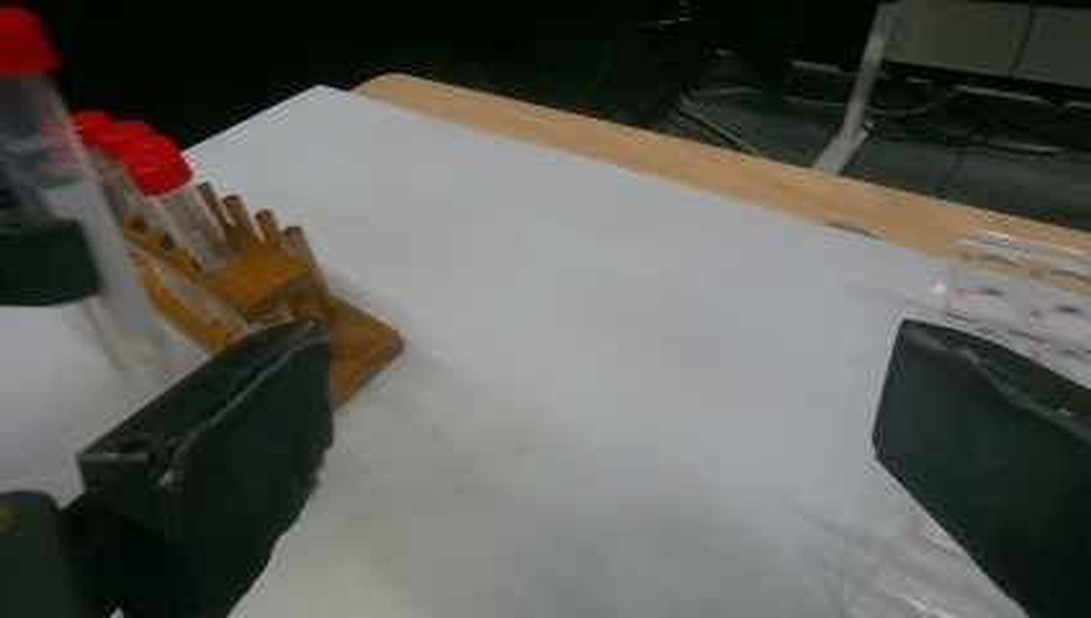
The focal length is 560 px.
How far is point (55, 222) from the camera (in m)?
0.14
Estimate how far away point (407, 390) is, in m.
0.30
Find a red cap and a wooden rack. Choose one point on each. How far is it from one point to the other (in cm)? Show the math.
Red cap: at (153, 160), depth ≈ 22.0 cm
Wooden rack: at (222, 302), depth ≈ 23.3 cm
Gap across the image ≈ 5.9 cm
Depth gap = 23.3 - 22.0 = 1.3 cm
Distance = √(gap across the image² + depth gap²) = √(5.9² + 1.3²) = 6.0 cm
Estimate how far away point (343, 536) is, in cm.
24.1
